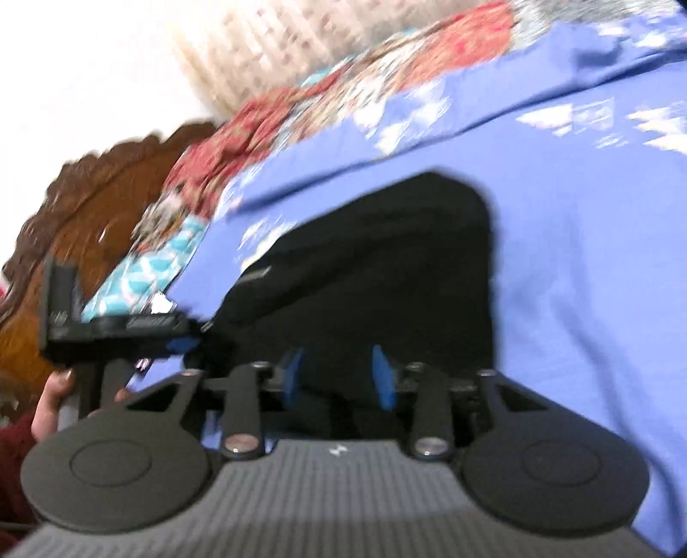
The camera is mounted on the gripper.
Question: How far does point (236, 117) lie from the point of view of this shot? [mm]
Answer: Roughly 1192 mm.

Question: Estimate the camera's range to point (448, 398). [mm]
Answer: Approximately 76 mm.

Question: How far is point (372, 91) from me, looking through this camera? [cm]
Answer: Point (372, 91) sits about 59.1 cm away.

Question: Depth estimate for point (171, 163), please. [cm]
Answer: About 122.5 cm from the camera.

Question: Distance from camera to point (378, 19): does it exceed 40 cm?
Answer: yep

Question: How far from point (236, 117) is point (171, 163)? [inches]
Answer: That's roughly 14.0 in.

